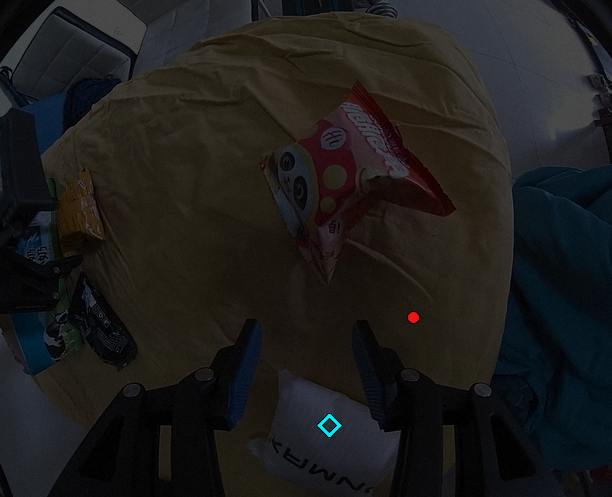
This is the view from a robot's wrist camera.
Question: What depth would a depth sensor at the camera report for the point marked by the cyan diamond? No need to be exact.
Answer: 138 millimetres

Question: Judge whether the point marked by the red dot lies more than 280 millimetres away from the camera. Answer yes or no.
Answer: no

